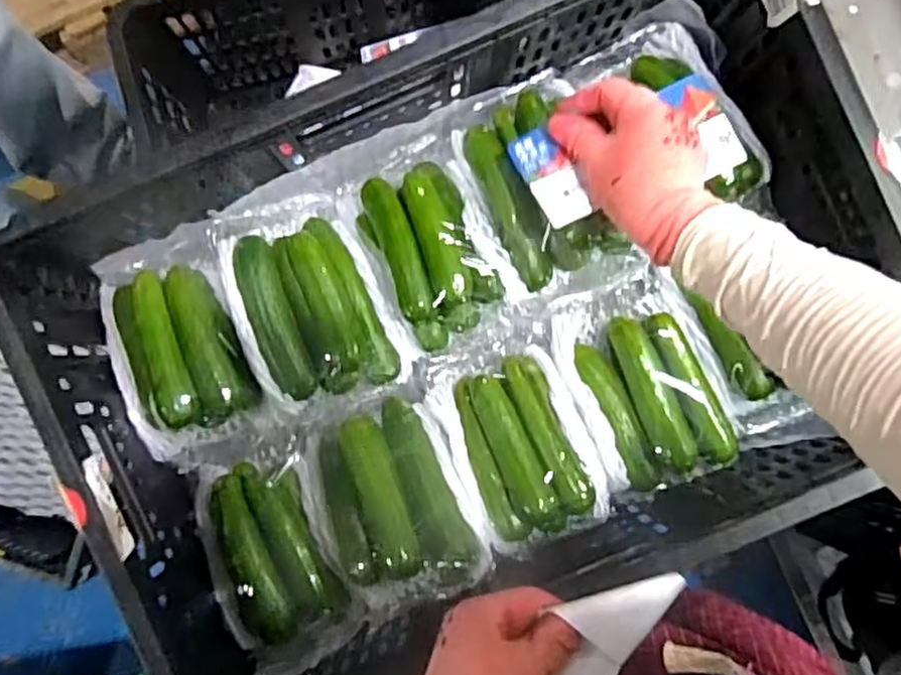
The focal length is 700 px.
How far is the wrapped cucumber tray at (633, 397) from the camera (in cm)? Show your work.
Edges: (597, 288), (688, 480)
Actual size ~ 17.2 cm
Apparent size = sqrt((688 - 597)**2 + (480 - 288)**2) = 212 px
Distance = focal length * actual size / apparent size = 700 * 17.2 / 212 = 56.8 cm
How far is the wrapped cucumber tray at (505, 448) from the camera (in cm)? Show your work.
Edges: (471, 352), (559, 534)
Actual size ~ 16.1 cm
Apparent size = sqrt((559 - 471)**2 + (534 - 352)**2) = 202 px
Distance = focal length * actual size / apparent size = 700 * 16.1 / 202 = 55.8 cm
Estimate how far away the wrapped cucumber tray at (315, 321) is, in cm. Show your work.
Edges: (261, 234), (337, 395)
Actual size ~ 14.8 cm
Apparent size = sqrt((337 - 261)**2 + (395 - 234)**2) = 178 px
Distance = focal length * actual size / apparent size = 700 * 14.8 / 178 = 58.2 cm
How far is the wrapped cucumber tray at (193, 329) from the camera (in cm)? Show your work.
Edges: (147, 242), (214, 447)
Actual size ~ 17.9 cm
Apparent size = sqrt((214 - 147)**2 + (447 - 242)**2) = 216 px
Distance = focal length * actual size / apparent size = 700 * 17.9 / 216 = 58.0 cm
